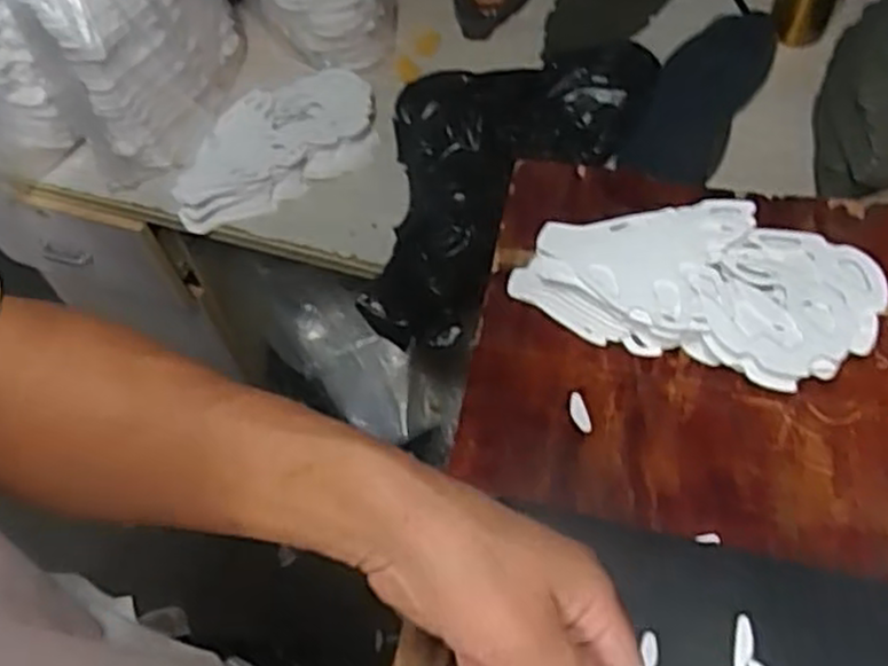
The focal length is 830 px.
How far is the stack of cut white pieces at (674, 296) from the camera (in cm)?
64.9
